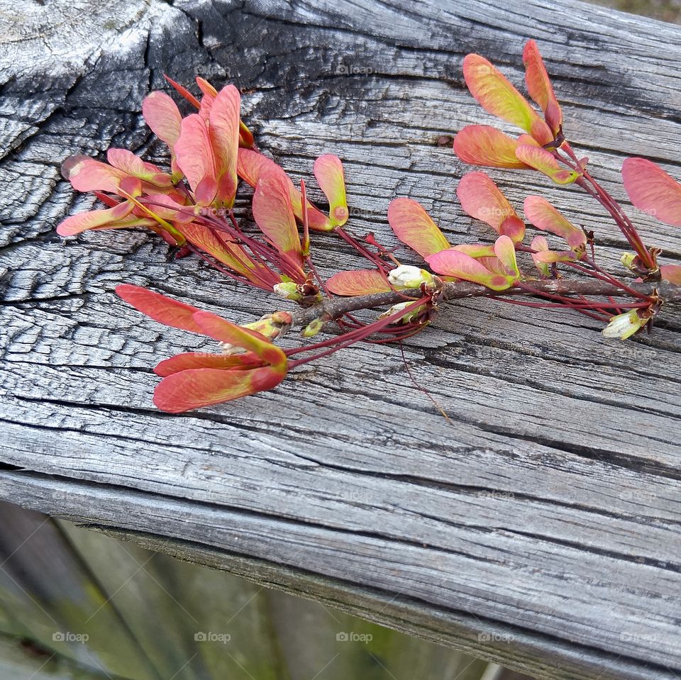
<question>How much farther from the viewer is the surface at [599, 144] than the surface at [584, 515]?
Options: 10.6 cm | 6.9 cm | 4.5 cm | 16.1 cm</question>
<answer>4.5 cm</answer>
<question>Identify whichever of the flower bud at [271, 325] and the surface at [560, 193] lies farther from the camera.
Options: the surface at [560, 193] | the flower bud at [271, 325]</question>
<answer>the surface at [560, 193]</answer>
<question>Give me the range from the camera to the white bud at [406, 316].
Options: 34.5 cm | 20.4 cm</question>
<answer>20.4 cm</answer>
<question>Estimate depth: the surface at [438, 422].
Options: 10.8 cm | 5.8 cm | 20.1 cm</question>
<answer>20.1 cm</answer>
<question>Between the white bud at [406, 316] and the flower bud at [271, 325], what's the distance?
Options: 1.7 cm | 3.4 cm | 2.4 cm | 4.9 cm</question>
<answer>3.4 cm</answer>
